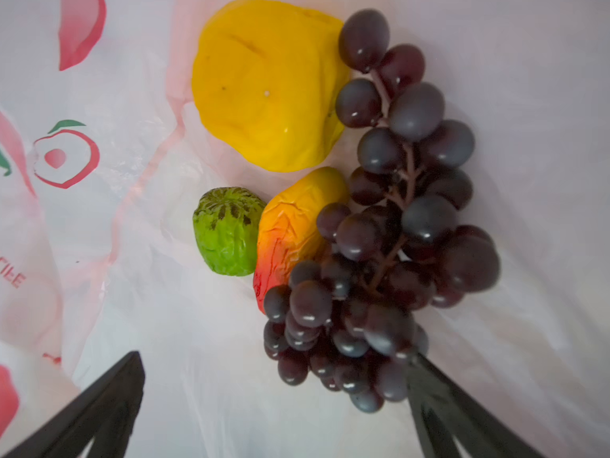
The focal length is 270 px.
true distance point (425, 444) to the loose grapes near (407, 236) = 65mm
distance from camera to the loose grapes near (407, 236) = 117mm
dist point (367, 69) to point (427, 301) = 91mm
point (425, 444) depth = 92mm
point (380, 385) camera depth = 134mm
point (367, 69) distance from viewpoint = 109mm
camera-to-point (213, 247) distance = 191mm
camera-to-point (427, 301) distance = 115mm
